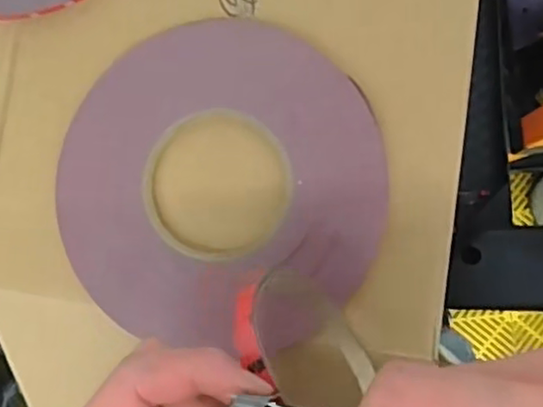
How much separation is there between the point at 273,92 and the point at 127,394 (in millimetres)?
184

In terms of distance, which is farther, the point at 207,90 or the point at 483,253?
the point at 483,253

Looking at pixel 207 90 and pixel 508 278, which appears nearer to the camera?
pixel 207 90

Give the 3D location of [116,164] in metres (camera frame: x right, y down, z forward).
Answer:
(-0.086, -0.022, 0.365)

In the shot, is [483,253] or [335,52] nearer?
[335,52]

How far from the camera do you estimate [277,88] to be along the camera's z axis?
0.36 metres

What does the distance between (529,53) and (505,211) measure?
37.9 centimetres

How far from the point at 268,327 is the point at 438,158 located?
5.10 inches

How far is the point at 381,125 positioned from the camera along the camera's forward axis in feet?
1.18

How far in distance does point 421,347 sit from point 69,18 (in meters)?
0.27

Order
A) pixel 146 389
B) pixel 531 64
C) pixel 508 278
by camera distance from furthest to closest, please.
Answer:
pixel 531 64, pixel 508 278, pixel 146 389

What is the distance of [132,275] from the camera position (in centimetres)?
36.3

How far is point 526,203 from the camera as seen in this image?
1.25m

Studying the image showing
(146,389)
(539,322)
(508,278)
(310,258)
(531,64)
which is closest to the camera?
(146,389)

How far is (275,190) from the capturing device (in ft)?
1.17

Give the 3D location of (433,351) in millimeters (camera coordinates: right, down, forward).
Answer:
(85, 77, 351)

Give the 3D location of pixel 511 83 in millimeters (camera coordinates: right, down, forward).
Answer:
(292, -146, 786)

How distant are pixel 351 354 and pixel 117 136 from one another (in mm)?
171

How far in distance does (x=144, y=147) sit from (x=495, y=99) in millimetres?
255

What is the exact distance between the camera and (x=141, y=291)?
36.2 cm

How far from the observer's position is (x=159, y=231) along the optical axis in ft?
1.20

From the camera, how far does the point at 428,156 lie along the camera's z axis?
35.9 cm

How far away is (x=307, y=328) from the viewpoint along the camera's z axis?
0.35 meters
